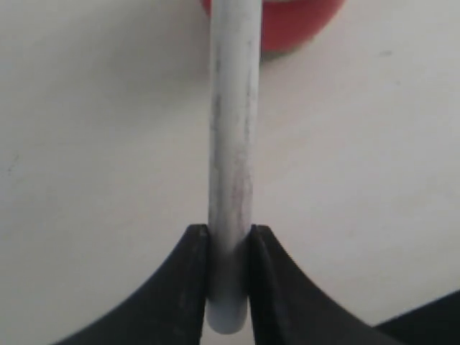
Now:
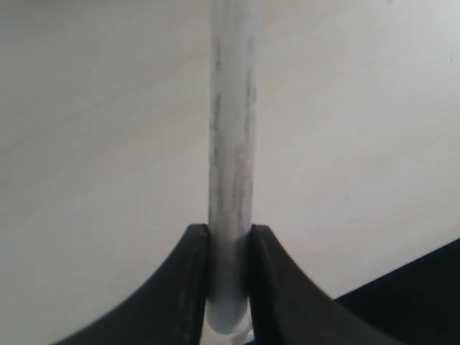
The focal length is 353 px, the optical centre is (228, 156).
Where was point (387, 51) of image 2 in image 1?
[405, 115]
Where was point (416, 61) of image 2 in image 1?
[433, 120]
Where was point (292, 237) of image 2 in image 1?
[341, 265]
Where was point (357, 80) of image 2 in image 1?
[383, 138]
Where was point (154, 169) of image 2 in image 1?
hidden
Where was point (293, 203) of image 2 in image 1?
[340, 235]
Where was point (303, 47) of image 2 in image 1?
[335, 118]
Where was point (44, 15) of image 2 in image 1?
[168, 113]
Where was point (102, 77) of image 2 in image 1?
[198, 147]
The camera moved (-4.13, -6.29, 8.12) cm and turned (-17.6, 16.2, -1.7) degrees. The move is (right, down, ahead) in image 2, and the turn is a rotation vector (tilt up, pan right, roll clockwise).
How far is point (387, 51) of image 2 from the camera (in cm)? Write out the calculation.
Same point in image 1: (405, 115)
Lens distortion: small
Without the rotation = (405, 115) rotated by (17.6, -16.2, 1.7) degrees = (304, 11)
Shift in x = 304 - 387 = -83 px
Pixels from centre = 304 - 228 = 76 px
Depth = (focal length · move right - pixels from centre · move ahead) / shift = (353 · (-4.13) - 76 · 8.12) / (-83) = (-1457.89 - 617.12) / (-83) = -2075.01 / (-83) = 25.0 cm
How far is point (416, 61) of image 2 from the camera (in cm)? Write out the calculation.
Same point in image 1: (433, 120)
Lens distortion: small
Without the rotation = (433, 120) rotated by (17.6, -16.2, 1.7) degrees = (327, 18)
Shift in x = 327 - 416 = -89 px
Pixels from centre = 327 - 228 = 99 px
Depth = (focal length · move right - pixels from centre · move ahead) / shift = (353 · (-4.13) - 99 · 8.12) / (-89) = (-1457.89 - 803.88) / (-89) = -2261.77 / (-89) = 25.4 cm
